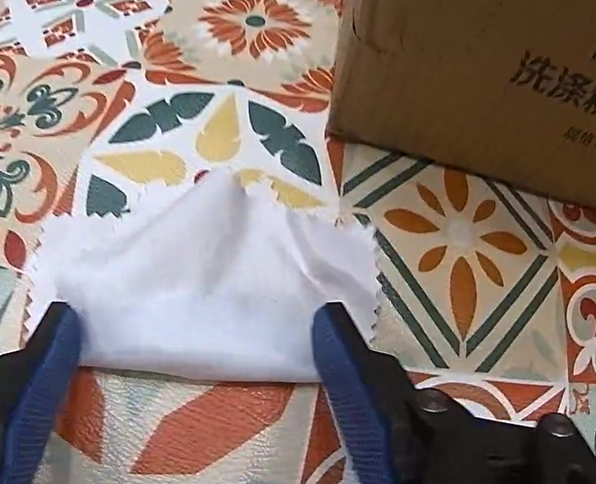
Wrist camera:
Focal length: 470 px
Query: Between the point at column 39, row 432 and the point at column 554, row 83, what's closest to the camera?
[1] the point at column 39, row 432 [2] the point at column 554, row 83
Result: 1
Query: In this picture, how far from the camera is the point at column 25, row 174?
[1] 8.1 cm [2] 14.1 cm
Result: 2
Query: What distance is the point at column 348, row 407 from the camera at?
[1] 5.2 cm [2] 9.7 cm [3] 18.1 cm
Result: 2
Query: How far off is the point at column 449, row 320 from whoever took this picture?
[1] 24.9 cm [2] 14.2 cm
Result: 2
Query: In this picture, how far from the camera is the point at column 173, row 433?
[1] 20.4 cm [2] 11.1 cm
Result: 2
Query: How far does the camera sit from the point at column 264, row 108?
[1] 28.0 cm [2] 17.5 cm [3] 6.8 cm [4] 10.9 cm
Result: 2
